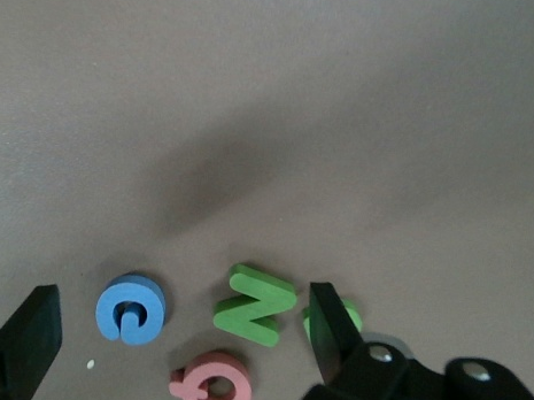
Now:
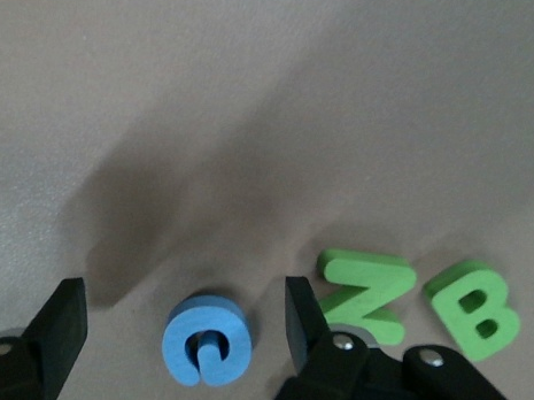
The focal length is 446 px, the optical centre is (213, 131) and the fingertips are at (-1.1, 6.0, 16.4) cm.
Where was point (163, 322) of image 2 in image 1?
[102, 287]
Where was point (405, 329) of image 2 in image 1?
[280, 337]
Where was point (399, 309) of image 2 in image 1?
[280, 322]
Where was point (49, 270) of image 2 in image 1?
[26, 228]
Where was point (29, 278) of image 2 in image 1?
[9, 230]
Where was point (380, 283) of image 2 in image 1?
[269, 299]
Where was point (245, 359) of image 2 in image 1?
[156, 330]
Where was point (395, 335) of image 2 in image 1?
[271, 339]
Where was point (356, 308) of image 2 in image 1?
[247, 313]
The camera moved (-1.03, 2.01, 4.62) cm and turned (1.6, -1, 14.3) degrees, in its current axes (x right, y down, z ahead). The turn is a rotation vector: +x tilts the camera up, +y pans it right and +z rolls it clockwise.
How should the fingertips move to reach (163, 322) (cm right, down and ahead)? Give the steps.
Match in image 1: (102, 287)
Lens distortion: small, but there's too little parallax to triangulate reliably
Estimated depth ~ 16.2 cm
Right of the camera = (x - centre x) * depth / focal length = (163 - 213) * 16.2 / 446 = -1.8 cm
Down from the camera = (y - centre y) * depth / focal length = (322 - 131) * 16.2 / 446 = 6.9 cm
Offset = (right, down, depth) - fingertips = (-1.8, 6.9, 16.2) - (-1.1, 6.0, 16.4) = (-0.7, 0.9, -0.2) cm
Is that point where the fingertips would close? yes
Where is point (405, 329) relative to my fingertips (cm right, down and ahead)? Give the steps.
Match in image 1: (280, 337)
Lens distortion: small
Without the rotation = (280, 337) rotated by (-1.6, 1, -14.3) degrees = (340, 329)
Parallax in x = 340 - 405 = -65 px
Pixels from centre = 340 - 213 = 127 px
Depth = (focal length * move right - pixels from centre * move ahead) / parallax = (446 * (-1.03) - 127 * 4.62) / (-65) = (-459.38 - 586.74) / (-65) = -1046.12 / (-65) = 16.1 cm
Right of the camera ~ 7.1 cm
Down from the camera ~ 7.3 cm
Offset = (right, down, depth) - fingertips = (7.1, 7.3, 16.1) - (-1.1, 6.0, 16.4) = (8.2, 1.3, -0.3) cm
Is that point where the fingertips would close? no
